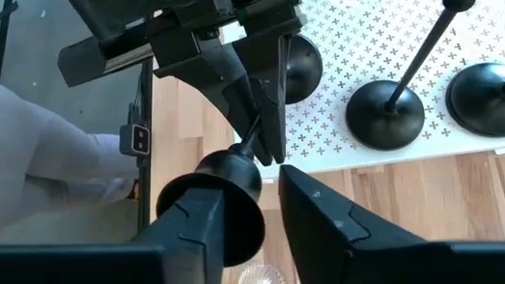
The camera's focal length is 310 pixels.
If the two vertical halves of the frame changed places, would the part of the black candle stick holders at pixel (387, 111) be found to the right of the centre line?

No

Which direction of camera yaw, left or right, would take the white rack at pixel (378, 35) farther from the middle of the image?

Left

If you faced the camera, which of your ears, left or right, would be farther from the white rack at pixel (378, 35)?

Right

